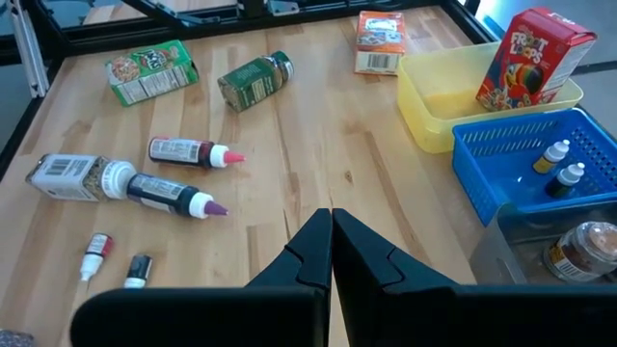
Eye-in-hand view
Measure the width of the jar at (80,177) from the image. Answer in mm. Approximately 54 millimetres.
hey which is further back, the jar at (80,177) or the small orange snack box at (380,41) The small orange snack box.
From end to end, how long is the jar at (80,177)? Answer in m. Approximately 0.116 metres.
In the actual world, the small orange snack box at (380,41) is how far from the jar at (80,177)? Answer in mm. Approximately 438 millimetres.
